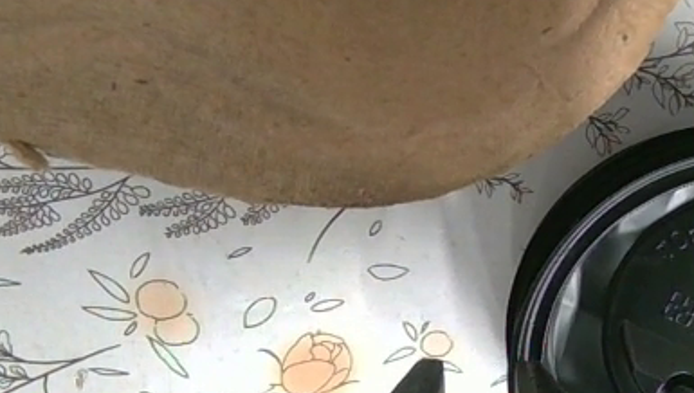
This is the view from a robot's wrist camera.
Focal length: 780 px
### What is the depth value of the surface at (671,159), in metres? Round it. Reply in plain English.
Relative to the camera, the surface at (671,159) sits at a depth of 0.14m.

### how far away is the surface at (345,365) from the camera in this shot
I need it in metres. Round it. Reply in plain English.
From the lens, the surface at (345,365) is about 0.19m away.

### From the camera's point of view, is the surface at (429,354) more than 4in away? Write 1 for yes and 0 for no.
1

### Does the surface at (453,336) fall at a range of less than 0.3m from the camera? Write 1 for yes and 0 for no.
1

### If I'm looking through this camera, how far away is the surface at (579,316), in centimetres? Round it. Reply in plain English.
The z-distance from the camera to the surface at (579,316) is 15cm.

